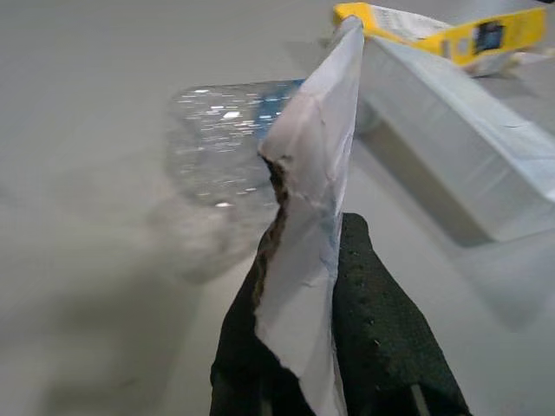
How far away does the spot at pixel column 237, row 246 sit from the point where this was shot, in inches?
6.7 inches
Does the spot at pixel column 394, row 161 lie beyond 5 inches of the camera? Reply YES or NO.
YES
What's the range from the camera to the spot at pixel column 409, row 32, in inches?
12.8 inches
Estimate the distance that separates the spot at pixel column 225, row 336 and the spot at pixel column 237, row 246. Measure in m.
0.104 meters
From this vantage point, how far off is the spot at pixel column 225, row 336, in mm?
68 millimeters
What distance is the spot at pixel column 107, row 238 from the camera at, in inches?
6.4 inches
